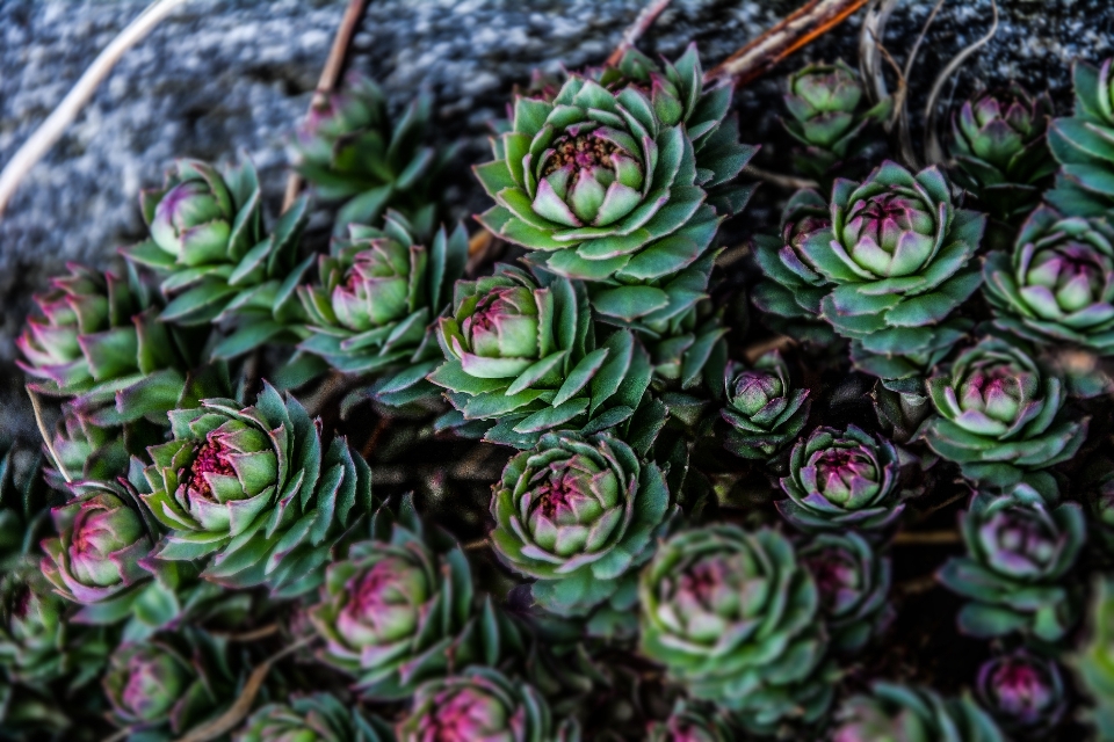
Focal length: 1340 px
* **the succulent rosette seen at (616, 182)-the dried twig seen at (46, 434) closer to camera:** the succulent rosette
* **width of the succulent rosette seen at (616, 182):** 2.3 inches
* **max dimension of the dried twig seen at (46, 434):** 1.0 inches
